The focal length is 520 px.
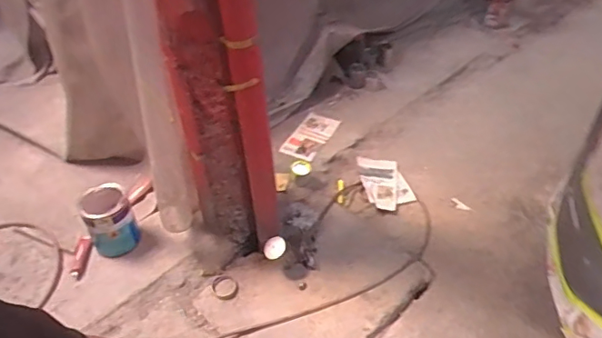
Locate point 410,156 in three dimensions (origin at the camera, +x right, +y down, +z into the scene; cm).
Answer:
(43.0, -4.8, 205.2)

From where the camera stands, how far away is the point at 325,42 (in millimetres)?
2008

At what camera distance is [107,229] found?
1.50 metres

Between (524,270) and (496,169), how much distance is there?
0.46m

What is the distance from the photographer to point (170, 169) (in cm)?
161.9

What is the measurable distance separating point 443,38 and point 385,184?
1.04m

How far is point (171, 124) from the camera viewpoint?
4.755 feet

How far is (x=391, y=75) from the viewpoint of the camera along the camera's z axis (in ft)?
7.66

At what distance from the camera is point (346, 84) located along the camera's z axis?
2160 millimetres

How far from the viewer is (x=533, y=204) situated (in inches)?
75.19

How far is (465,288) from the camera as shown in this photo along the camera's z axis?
66.40 inches

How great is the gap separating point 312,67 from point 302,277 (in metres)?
0.81

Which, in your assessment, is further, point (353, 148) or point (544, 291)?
point (353, 148)

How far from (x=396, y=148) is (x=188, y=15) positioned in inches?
45.76

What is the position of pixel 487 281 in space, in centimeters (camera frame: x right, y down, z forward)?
(60.8, 36.5, 170.3)

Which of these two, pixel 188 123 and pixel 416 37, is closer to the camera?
pixel 188 123

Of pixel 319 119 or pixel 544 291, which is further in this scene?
pixel 319 119

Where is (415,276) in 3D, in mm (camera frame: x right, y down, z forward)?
(369, 348, 1691)

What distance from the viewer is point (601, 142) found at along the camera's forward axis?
4.131 ft

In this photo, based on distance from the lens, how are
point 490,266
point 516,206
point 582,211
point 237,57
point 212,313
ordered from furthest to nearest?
point 516,206 → point 490,266 → point 212,313 → point 582,211 → point 237,57

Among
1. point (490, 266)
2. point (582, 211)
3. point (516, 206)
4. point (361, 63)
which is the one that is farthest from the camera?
point (361, 63)

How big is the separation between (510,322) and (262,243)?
799 mm

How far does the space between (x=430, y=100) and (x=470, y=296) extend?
0.97 meters
